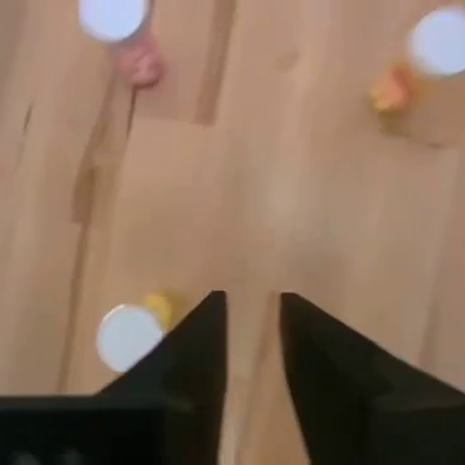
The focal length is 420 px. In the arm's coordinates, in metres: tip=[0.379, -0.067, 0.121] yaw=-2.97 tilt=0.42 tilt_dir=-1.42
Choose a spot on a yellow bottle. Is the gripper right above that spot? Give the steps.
Yellow bottle: at (132, 335)
Going straight down, the gripper lands at: (235, 288)
Gap right in the picture ≈ -0.043 m
Gap up in the picture ≈ -0.015 m
Picture right, in the arm's axes = (cos(yaw), sin(yaw)) = (cos(-2.97), sin(-2.97)) = (-0.985, -0.171)
Picture up, in the arm's axes = (-sin(yaw), cos(yaw)) = (0.171, -0.985)
Move = gap right × picture right + gap up × picture up = -0.043 × (-0.985, -0.171) + (-0.015) × (0.171, -0.985) = (0.040, 0.022) m
Target = tip + move = (0.379, -0.067) + (0.040, 0.022) = (0.419, -0.045) m
Distance to move = √(0.040² + 0.022²) = 0.046 m
Lined up (within 0.02 m)? 0.046 ≥ 0.02, so no
